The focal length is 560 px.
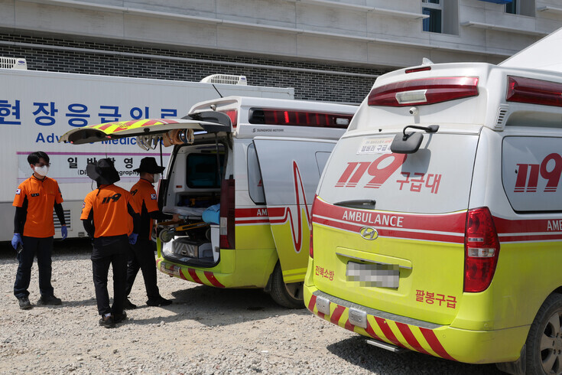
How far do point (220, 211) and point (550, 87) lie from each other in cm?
332

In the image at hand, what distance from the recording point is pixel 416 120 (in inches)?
171

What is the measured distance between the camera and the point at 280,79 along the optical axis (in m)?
17.0

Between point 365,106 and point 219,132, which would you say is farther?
point 219,132

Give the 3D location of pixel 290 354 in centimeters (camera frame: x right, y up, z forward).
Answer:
(8, -143, 481)

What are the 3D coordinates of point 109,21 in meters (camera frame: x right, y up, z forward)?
(-4.37, 4.25, 14.36)

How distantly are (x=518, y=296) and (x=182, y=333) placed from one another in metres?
3.20

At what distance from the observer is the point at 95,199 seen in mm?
5770

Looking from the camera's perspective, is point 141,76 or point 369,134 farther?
point 141,76

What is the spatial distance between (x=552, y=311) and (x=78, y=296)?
5.52m

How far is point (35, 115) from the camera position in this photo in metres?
9.56

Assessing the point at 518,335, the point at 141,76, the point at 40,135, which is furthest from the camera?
the point at 141,76

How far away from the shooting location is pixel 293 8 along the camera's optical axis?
54.0 feet

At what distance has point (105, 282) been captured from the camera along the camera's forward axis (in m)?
5.86

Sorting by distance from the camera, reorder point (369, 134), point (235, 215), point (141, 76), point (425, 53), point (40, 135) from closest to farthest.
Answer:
point (369, 134)
point (235, 215)
point (40, 135)
point (141, 76)
point (425, 53)

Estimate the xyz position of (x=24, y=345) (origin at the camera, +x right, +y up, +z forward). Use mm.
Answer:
(-2371, -1457, 5191)

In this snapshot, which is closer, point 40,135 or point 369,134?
point 369,134

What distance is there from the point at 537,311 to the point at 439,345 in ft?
2.35

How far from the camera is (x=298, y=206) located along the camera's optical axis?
627cm

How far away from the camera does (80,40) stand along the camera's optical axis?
14344 mm

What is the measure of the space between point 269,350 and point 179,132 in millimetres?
2517

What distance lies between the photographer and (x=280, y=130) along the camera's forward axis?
633 cm

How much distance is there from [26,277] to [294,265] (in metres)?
3.17
